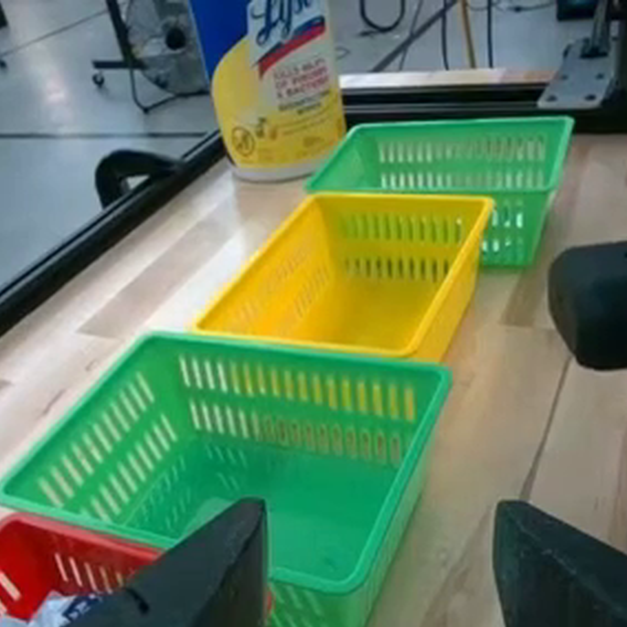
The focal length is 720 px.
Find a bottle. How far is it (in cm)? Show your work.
Location: (263, 36)
Endpoints: (212, 95), (333, 70)
Apparent span = sqrt((333 - 212)^2 + (95 - 70)^2) = 124 px
Actual span ≈ 9.9 cm
Depth = focal length * actual span / apparent span = 720 * 9.9 / 124 = 57.5 cm
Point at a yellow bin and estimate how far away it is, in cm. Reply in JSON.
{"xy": [358, 283], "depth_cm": 44.6}
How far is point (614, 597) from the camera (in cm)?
7.3
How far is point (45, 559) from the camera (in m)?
0.262
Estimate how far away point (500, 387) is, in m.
0.357
